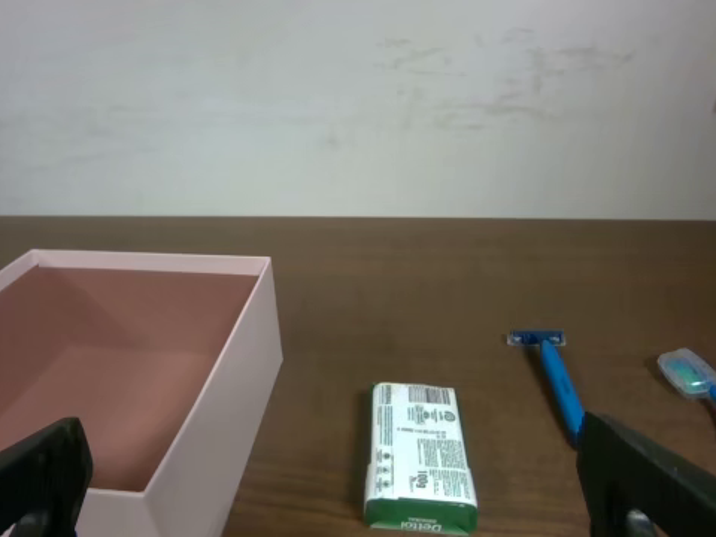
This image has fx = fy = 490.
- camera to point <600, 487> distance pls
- 90 mm or so.
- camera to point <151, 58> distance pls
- 550 mm or so.
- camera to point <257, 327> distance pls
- 309 mm or so.
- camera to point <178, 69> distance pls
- 555 mm or so.
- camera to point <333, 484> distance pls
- 284 mm or so.
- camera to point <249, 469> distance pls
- 292 mm or so.
